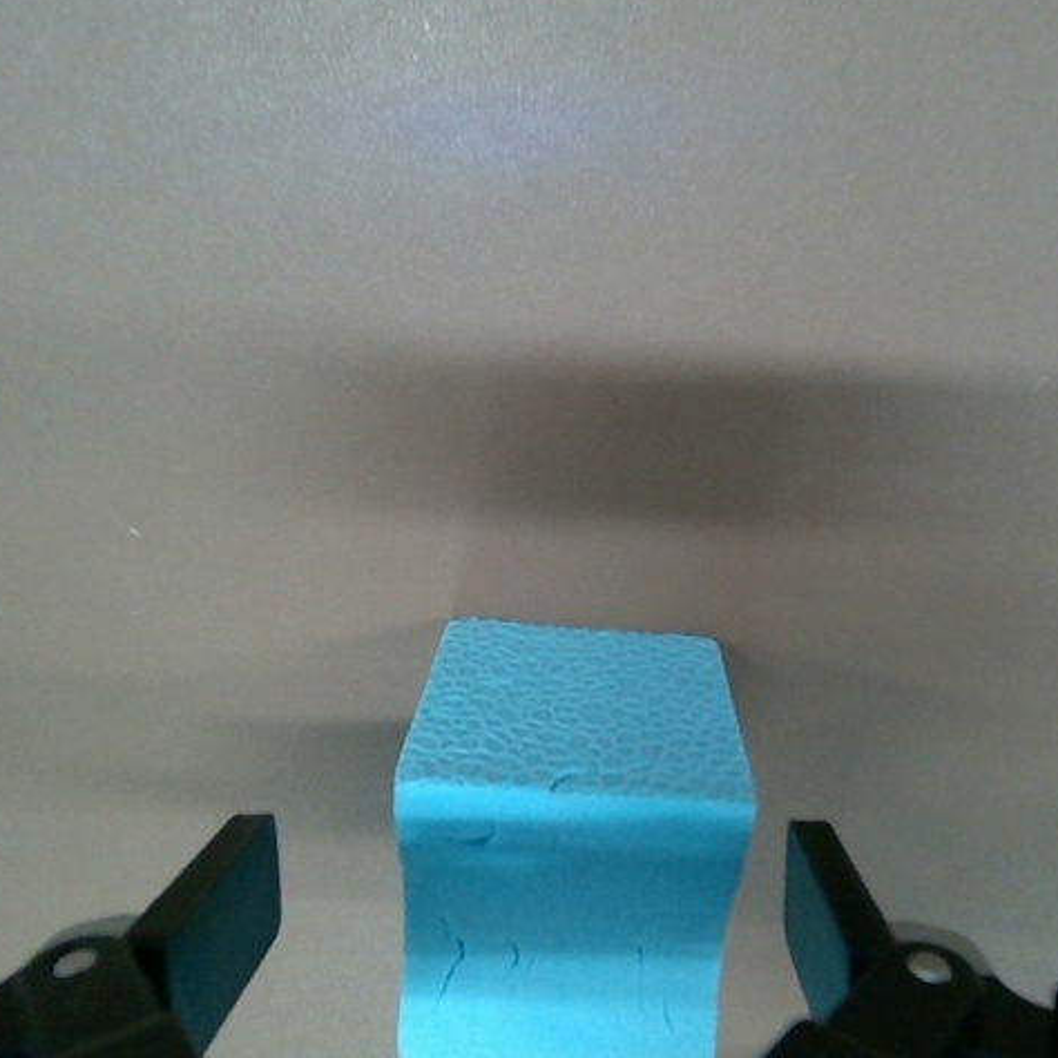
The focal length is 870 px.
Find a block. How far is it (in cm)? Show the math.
Location: (574, 791)
Edges: (398, 839), (746, 839)
Apparent size = 746 − 398 = 348 px
True size ≈ 5.7 cm
Distance from the camera = focal length × true size / apparent size = 870 × 5.7 / 348 = 14.2 cm
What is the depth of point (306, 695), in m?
0.199
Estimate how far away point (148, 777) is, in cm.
20.6
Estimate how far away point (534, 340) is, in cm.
17.3
